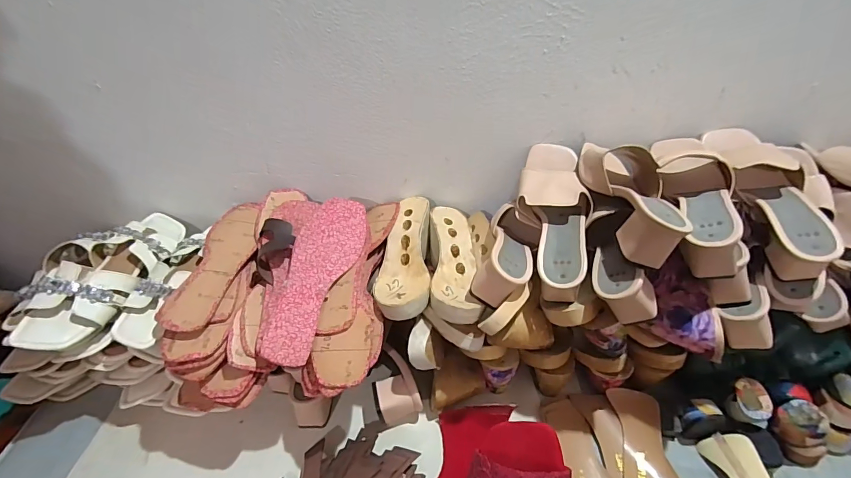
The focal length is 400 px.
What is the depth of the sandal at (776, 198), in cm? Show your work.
Edges: (735, 128), (816, 277)
Actual size ≈ 22.6 cm
Size in pixels = √((816 − 735)² + (277 − 128)²) = 170 px
Distance from the camera = focal length × actual size / size in pixels = 400 × 22.6 / 170 = 53.2 cm
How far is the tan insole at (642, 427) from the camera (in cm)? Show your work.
Edges: (631, 389), (650, 477)
Actual size ≈ 12.5 cm
Size in pixels = √((650 − 631)² + (477 − 389)²) = 90 px
Distance from the camera = focal length × actual size / size in pixels = 400 × 12.5 / 90 = 55.6 cm
